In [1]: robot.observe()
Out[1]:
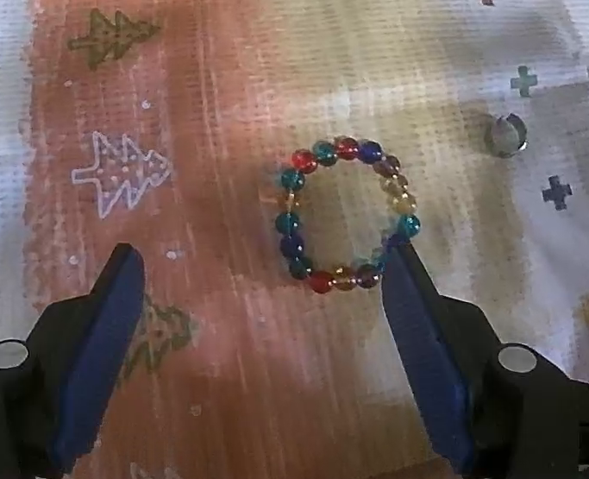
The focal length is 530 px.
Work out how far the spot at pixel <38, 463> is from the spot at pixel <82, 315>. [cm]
3.3 centimeters
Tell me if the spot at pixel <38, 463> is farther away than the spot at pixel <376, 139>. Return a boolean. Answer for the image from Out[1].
false
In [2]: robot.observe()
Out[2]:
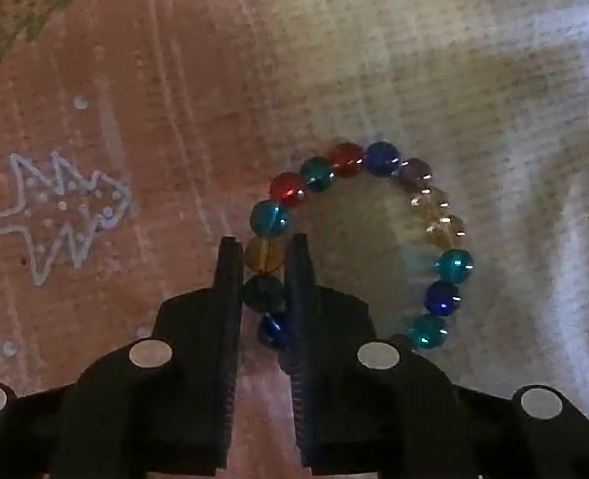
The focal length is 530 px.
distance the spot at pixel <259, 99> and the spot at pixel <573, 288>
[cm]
10.7 centimeters
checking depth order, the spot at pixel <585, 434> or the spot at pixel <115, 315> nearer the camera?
the spot at pixel <585, 434>
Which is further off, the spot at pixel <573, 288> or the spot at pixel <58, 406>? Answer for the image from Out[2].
the spot at pixel <573, 288>
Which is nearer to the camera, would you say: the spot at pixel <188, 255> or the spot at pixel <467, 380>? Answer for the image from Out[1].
the spot at pixel <467, 380>
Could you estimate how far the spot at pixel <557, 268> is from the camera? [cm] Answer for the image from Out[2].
14.2 centimeters
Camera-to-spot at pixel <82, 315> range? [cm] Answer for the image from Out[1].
9.5 centimeters
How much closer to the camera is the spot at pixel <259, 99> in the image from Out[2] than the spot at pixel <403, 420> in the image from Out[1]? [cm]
6.2 centimeters
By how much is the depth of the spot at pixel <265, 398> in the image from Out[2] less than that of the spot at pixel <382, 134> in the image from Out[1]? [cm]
8.9 centimeters
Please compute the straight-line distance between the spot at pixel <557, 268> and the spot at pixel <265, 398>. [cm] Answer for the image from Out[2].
8.9 centimeters
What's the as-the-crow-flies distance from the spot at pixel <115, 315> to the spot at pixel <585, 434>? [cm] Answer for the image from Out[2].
11.2 centimeters
